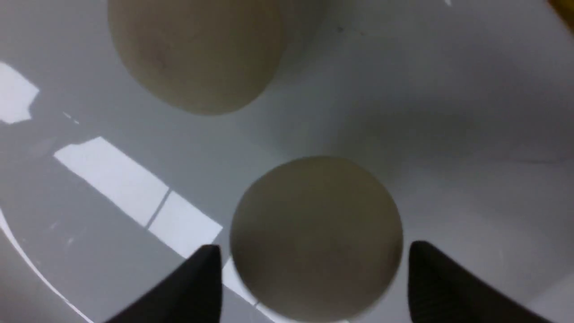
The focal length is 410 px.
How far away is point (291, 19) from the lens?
0.154 m

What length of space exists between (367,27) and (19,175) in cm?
17.0

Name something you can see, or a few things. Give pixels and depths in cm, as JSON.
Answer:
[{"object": "plate", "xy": [448, 111], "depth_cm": 15.3}]

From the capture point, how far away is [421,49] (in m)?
0.147

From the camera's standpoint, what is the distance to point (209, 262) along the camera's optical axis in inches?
4.12

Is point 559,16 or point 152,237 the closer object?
point 559,16

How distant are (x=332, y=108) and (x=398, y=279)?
79 mm

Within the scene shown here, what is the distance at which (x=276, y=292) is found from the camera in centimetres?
11.5

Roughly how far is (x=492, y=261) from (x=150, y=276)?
0.152m

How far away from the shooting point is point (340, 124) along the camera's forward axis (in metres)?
0.163

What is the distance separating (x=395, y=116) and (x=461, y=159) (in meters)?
0.030

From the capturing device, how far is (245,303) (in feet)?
0.628

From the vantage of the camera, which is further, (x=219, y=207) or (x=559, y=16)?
(x=219, y=207)

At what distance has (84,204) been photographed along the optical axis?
0.190 meters

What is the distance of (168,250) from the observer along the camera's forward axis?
19.1 cm

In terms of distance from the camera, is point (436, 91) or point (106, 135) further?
point (106, 135)

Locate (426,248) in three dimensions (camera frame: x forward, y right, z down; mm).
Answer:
(108, 35, 21)

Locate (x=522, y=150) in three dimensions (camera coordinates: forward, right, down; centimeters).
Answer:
(14.5, 8.0, -0.7)
